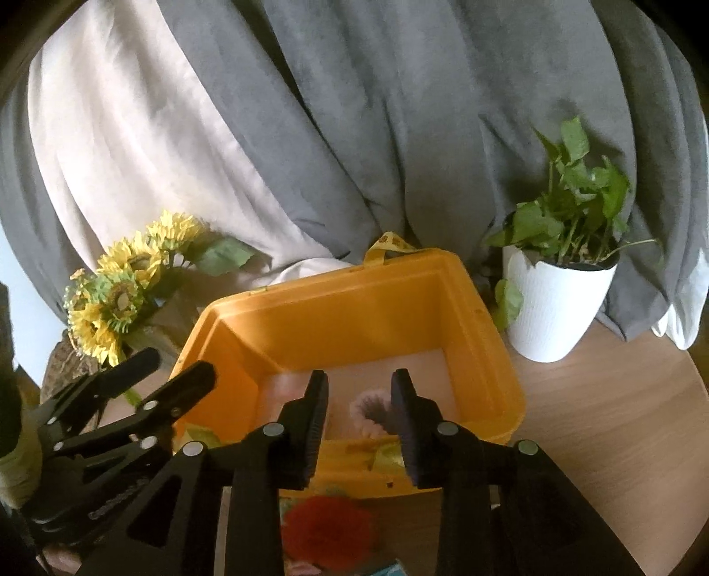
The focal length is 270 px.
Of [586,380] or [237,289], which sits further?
[237,289]

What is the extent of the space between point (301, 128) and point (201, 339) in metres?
0.26

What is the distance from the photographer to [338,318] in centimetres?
30.0

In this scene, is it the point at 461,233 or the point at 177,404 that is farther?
the point at 461,233

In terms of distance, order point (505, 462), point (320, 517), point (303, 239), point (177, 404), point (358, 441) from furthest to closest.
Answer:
point (303, 239) → point (320, 517) → point (358, 441) → point (177, 404) → point (505, 462)

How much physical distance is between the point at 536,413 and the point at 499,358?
0.16 meters

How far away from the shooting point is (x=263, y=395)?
344 mm

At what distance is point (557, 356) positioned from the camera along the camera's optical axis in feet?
0.89

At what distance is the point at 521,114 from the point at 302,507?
1.545ft

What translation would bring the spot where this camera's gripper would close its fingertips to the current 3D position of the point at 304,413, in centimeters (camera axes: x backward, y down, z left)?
(4.3, 0.0, 1.9)

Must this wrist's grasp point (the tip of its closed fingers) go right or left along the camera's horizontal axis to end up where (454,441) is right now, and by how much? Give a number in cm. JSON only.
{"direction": "right", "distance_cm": 2.8}

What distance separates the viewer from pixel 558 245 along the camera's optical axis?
0.19 m

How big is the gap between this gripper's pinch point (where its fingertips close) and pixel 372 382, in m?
0.20

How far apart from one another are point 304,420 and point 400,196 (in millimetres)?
333

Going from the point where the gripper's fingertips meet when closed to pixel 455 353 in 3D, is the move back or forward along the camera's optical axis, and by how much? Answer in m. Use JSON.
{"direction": "forward", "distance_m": 0.116}

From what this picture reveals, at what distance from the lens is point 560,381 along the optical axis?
0.841ft

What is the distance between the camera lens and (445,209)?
12.34 inches

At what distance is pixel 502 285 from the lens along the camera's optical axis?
0.23m

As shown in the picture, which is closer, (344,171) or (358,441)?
(358,441)

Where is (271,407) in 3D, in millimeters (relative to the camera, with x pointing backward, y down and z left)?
(-325, 135, 113)

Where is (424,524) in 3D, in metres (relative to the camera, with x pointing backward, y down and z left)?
(-0.190, 0.207, -0.062)

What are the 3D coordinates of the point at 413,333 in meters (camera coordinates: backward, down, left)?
(-0.315, 0.034, -0.064)

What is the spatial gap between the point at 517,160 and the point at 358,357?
0.34 meters

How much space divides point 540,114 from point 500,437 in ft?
1.06

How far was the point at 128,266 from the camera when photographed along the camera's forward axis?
24.6 cm

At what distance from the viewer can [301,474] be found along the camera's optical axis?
0.205ft

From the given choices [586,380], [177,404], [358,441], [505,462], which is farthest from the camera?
[586,380]
